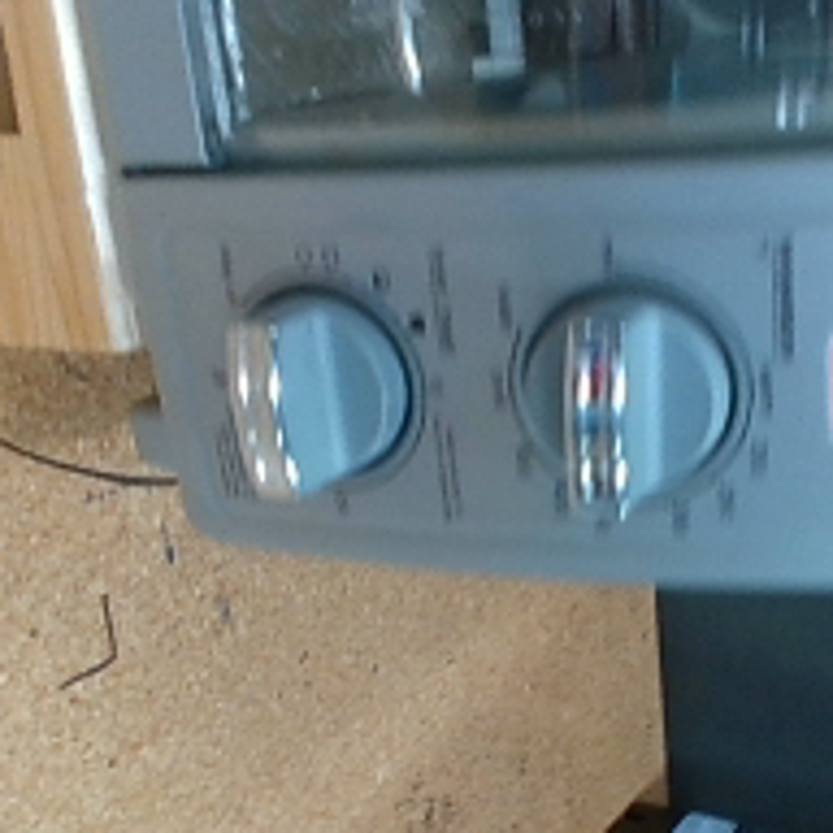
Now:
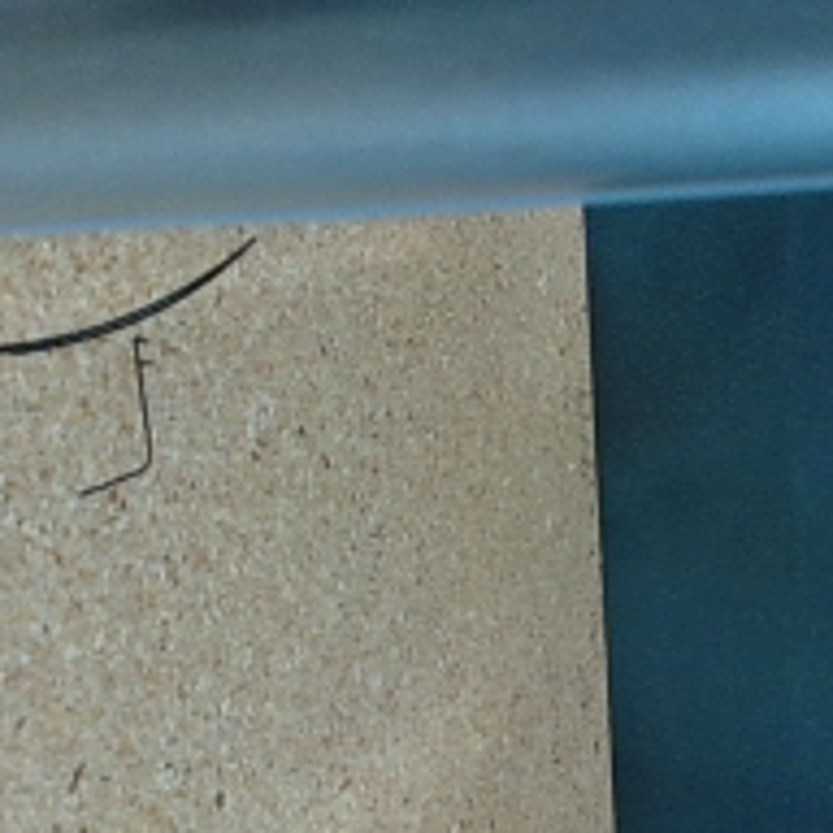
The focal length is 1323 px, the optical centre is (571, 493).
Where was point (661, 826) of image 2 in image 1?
[693, 691]
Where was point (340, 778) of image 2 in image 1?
[447, 658]
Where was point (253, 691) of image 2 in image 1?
[394, 612]
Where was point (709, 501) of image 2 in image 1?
hidden
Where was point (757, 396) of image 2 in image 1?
hidden
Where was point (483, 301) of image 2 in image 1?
hidden
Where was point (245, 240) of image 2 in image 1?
hidden
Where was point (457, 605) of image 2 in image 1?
hidden
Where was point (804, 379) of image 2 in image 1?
hidden
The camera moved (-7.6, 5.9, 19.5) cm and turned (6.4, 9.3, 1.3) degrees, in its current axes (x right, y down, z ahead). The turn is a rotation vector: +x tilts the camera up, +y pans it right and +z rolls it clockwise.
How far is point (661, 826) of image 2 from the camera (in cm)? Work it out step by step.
Match in image 1: (693, 691)
Lens distortion: small
Without the rotation = (693, 691) rotated by (-6.4, -9.3, -1.3) degrees = (484, 845)
Shift in x = 484 - 661 = -177 px
Pixels from centre = 484 - 571 = -87 px
Depth = (focal length * move right - pixels from centre * move ahead) / shift = (1323 * (-7.6) - (-87) * 19.5) / (-177) = (-10054.8 - (-1696.5)) / (-177) = -8358.3 / (-177) = 47.2 cm
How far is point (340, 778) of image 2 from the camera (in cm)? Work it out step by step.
Match in image 1: (447, 658)
Lens distortion: small
Without the rotation = (447, 658) rotated by (-6.4, -9.3, -1.3) degrees = (226, 824)
Shift in x = 226 - 340 = -114 px
Pixels from centre = 226 - 571 = -345 px
Depth = (focal length * move right - pixels from centre * move ahead) / shift = (1323 * (-7.6) - (-345) * 19.5) / (-114) = (-10054.8 - (-6727.5)) / (-114) = -3327.3 / (-114) = 29.2 cm
